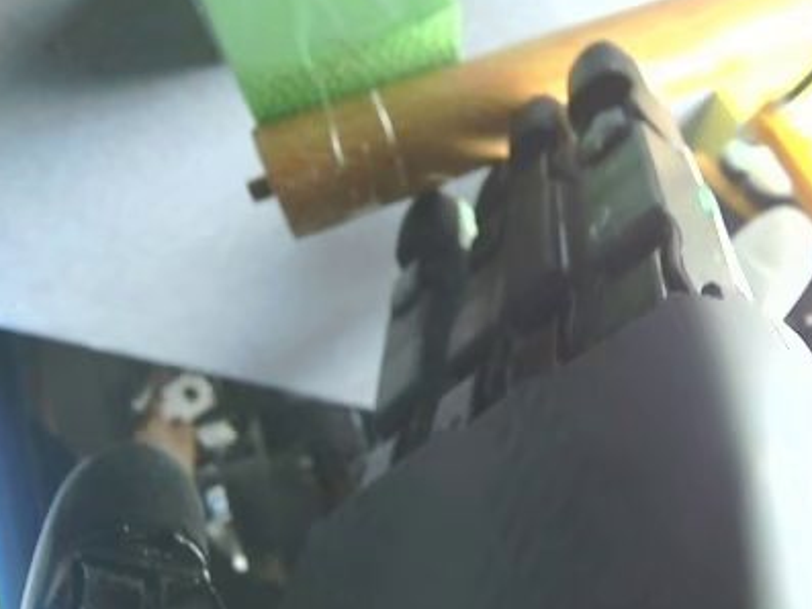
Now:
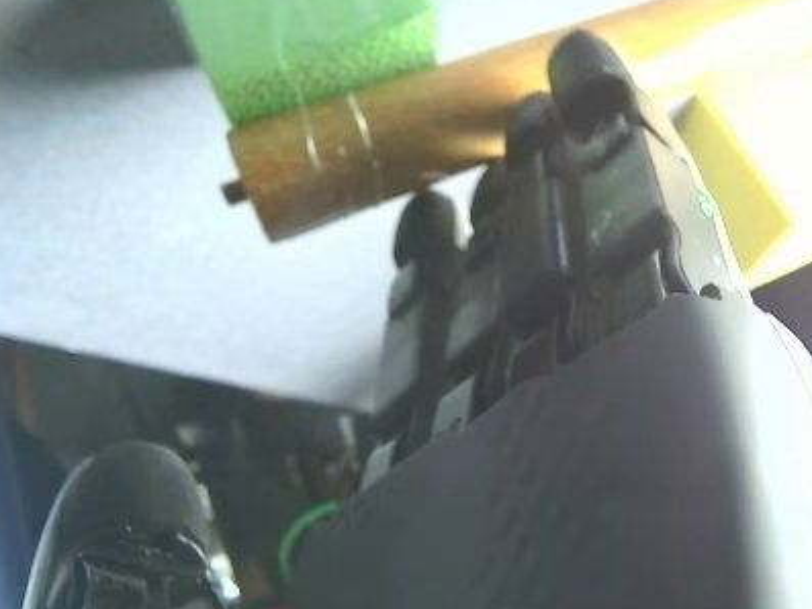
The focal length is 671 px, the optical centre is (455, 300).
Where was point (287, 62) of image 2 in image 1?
[311, 59]
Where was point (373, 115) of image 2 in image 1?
[396, 111]
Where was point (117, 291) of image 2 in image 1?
[139, 288]
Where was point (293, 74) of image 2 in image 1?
[317, 71]
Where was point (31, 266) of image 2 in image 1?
[55, 263]
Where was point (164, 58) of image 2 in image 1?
[190, 55]
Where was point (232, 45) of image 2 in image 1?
[257, 41]
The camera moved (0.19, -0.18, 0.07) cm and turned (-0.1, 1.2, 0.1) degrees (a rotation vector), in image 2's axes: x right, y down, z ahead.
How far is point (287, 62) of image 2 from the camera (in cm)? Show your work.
Match in image 1: (311, 59)
Lens distortion: small
With the camera's turn undone = (311, 59) rotated by (0.1, -1.2, -0.1) degrees = (296, 57)
Disparity in x = 296 - 287 = 9 px, too small to triangulate
Depth: about 15.3 cm
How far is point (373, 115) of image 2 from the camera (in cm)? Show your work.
Match in image 1: (396, 111)
Lens distortion: small
With the camera's turn undone = (396, 111) rotated by (0.1, -1.2, -0.1) degrees = (381, 109)
Disparity in x = 381 - 373 = 8 px, too small to triangulate
Depth: about 15.9 cm
